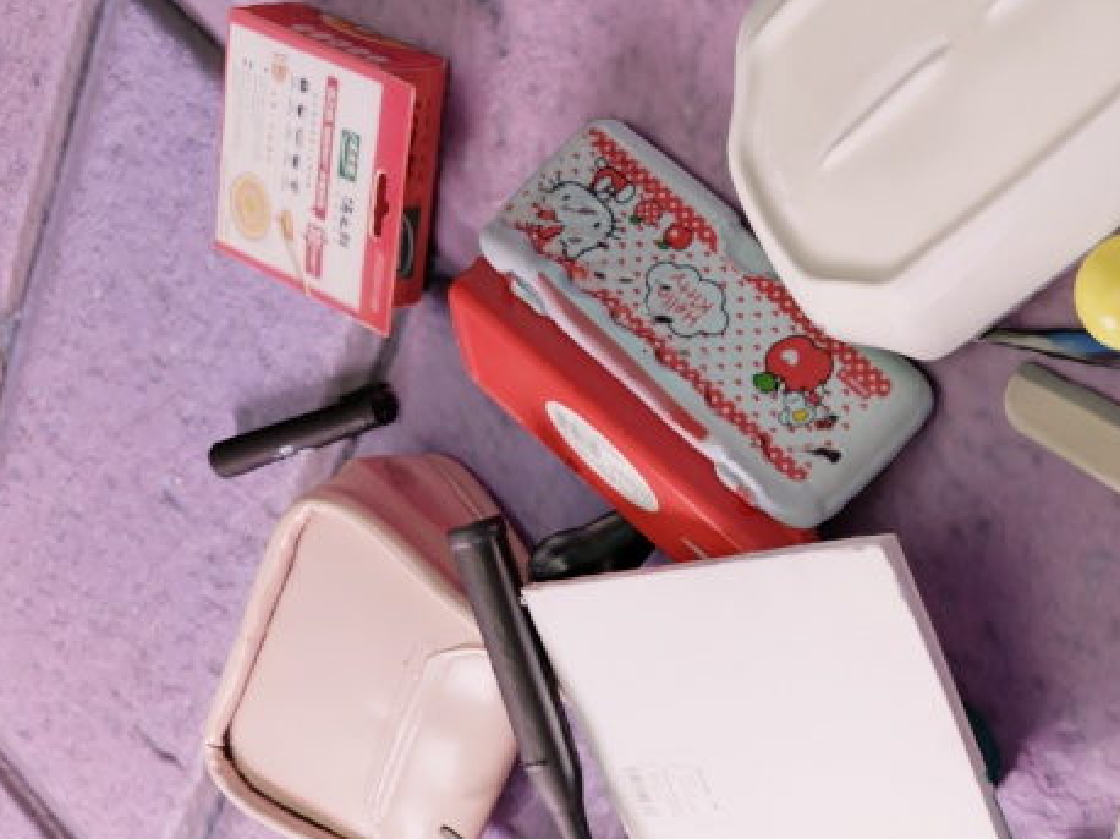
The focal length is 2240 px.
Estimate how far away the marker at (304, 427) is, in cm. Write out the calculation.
Edge pixels: (210, 466), (398, 397)
Physical span parallel to the image plane ≈ 9.8 cm
Span in pixels = √((398 - 210)² + (466 - 397)²) = 200 px
Depth = focal length × physical span / span in pixels = 2240 × 9.8 / 200 = 109.8 cm
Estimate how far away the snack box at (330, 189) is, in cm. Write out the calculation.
Edge pixels: (326, 12), (326, 305)
Physical span parallel to the image plane ≈ 13.1 cm
Span in pixels = 305 - 12 = 293 px
Depth = focal length × physical span / span in pixels = 2240 × 13.1 / 293 = 100.2 cm
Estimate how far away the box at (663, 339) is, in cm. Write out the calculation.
Edge pixels: (504, 204), (845, 506)
Physical span parallel to the image plane ≈ 18.5 cm
Span in pixels = √((845 - 504)² + (506 - 204)²) = 456 px
Depth = focal length × physical span / span in pixels = 2240 × 18.5 / 456 = 90.9 cm
